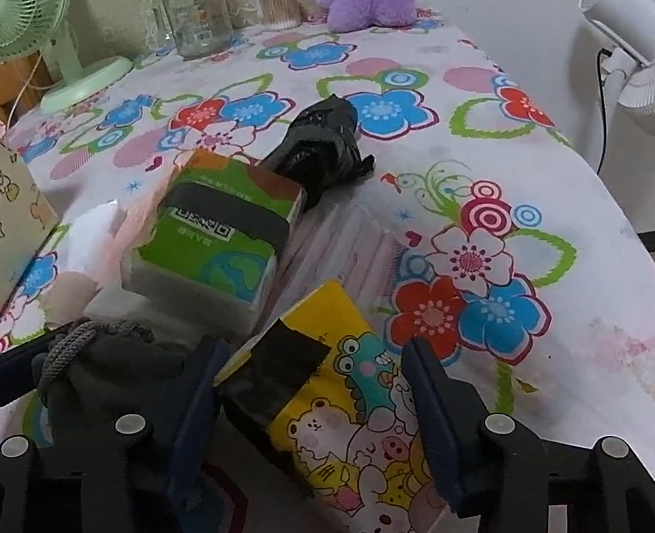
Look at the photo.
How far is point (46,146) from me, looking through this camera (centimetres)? 37.9 cm
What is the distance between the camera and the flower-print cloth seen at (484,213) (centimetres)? 19.2 cm
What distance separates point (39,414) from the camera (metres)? 0.145 m
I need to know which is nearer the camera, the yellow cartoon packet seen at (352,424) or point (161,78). the yellow cartoon packet seen at (352,424)
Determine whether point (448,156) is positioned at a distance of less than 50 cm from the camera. yes
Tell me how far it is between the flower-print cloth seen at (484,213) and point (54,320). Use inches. 8.6 in
